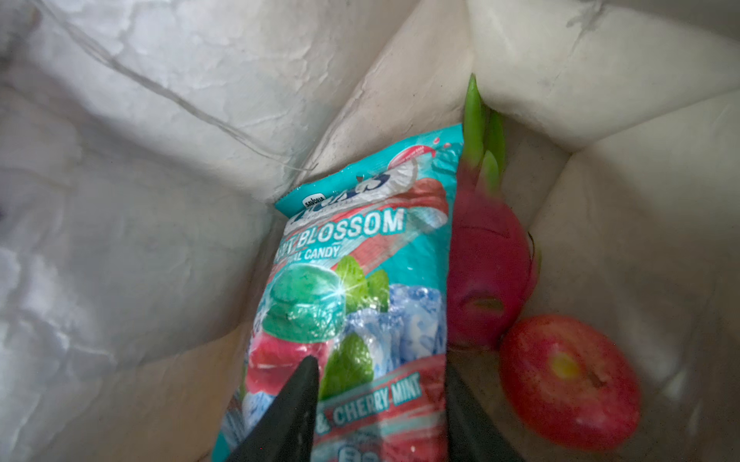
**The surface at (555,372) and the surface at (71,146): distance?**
8.6 in

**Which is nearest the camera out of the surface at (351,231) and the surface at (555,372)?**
the surface at (351,231)

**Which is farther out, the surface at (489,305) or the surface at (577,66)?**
the surface at (489,305)

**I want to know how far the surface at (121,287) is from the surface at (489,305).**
7.1 in

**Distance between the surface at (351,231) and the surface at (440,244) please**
1.4 in

